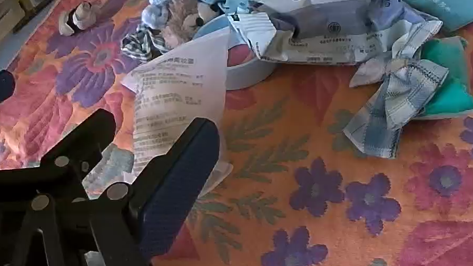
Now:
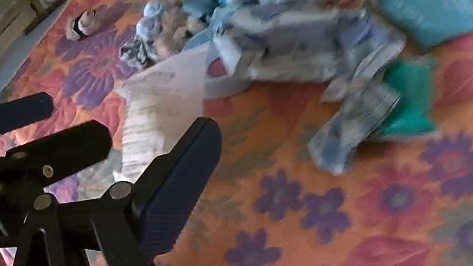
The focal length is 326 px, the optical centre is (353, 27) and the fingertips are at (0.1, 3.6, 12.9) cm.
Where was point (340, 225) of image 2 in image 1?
[388, 214]
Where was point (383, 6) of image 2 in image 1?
out of view
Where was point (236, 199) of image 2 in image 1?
[268, 195]
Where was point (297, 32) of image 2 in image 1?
[328, 12]
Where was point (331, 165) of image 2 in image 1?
[377, 149]
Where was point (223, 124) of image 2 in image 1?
[237, 119]
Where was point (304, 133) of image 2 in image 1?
[336, 120]
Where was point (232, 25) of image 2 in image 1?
[260, 4]
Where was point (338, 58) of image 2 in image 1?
[371, 39]
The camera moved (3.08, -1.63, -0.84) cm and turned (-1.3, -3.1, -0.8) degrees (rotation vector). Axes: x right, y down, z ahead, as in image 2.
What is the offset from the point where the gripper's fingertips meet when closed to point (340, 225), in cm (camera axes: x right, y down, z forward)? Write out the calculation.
In image 1: (388, 214)
Lens distortion: too large to triangulate
Depth ≈ 14.9 cm
Right of the camera ≈ -0.7 cm
Down from the camera ≈ 10.5 cm
Offset = (right, down, depth) - fingertips = (-0.7, 10.5, 14.9) - (0.1, 3.6, 12.9) = (-0.8, 6.9, 2.0) cm
Would the fingertips close on that exact spot? no
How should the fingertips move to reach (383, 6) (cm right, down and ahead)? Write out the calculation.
In image 1: out of view, so can't triangulate
Depth ≈ 27.9 cm
Right of the camera = (x - centre x) * depth / focal length = (383 - 353) * 27.9 / 326 = 2.6 cm
Down from the camera = (y - centre y) * depth / focal length = (6 - 27) * 27.9 / 326 = -1.8 cm
Offset = (right, down, depth) - fingertips = (2.6, -1.8, 27.9) - (0.1, 3.6, 12.9) = (2.5, -5.4, 15.0) cm
Would the fingertips close on that exact spot? no
